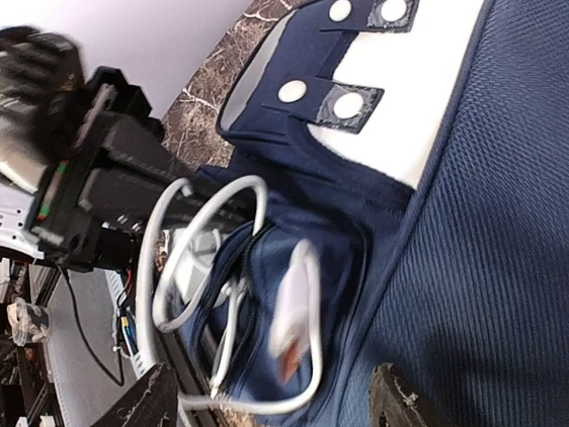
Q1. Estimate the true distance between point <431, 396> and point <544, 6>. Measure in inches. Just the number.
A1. 5.8

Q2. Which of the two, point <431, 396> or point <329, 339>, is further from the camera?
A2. point <329, 339>

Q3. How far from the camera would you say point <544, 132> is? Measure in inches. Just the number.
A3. 3.5

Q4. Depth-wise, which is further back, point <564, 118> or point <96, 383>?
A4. point <96, 383>

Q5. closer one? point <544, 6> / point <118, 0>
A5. point <544, 6>

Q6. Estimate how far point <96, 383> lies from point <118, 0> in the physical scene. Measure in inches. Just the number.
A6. 25.2

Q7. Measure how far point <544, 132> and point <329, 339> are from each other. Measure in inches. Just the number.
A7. 4.3

